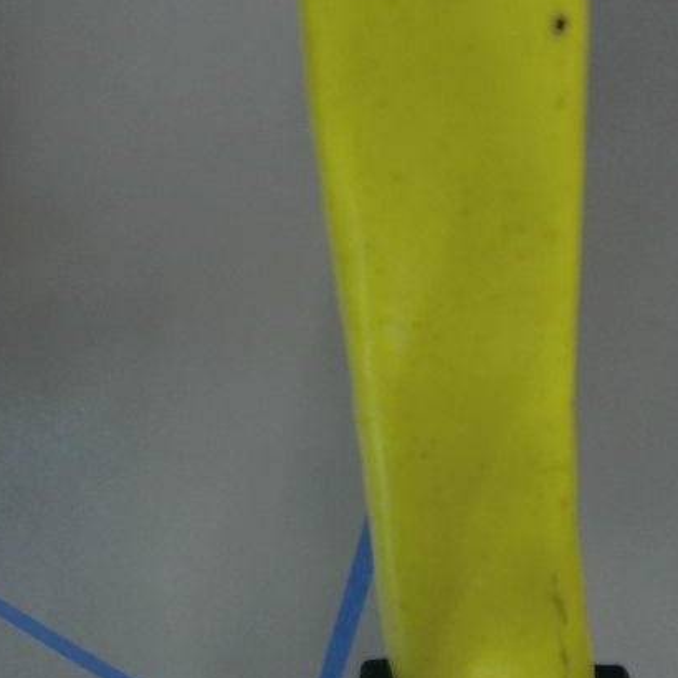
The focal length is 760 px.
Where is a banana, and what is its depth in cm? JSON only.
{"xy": [445, 0], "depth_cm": 10.6}
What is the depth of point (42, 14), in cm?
35.7
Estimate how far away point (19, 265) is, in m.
0.382
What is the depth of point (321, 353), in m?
0.327
